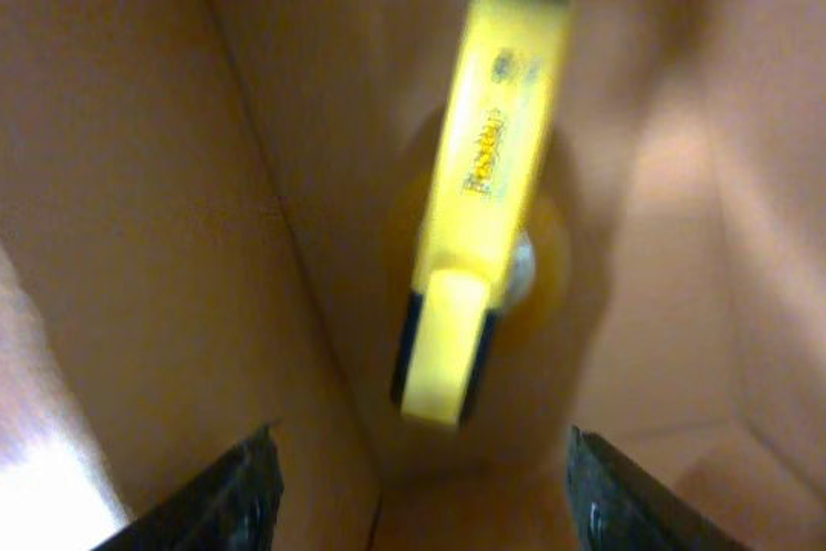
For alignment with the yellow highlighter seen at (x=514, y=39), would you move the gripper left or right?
right

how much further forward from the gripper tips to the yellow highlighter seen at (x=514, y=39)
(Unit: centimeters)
5.5 centimeters

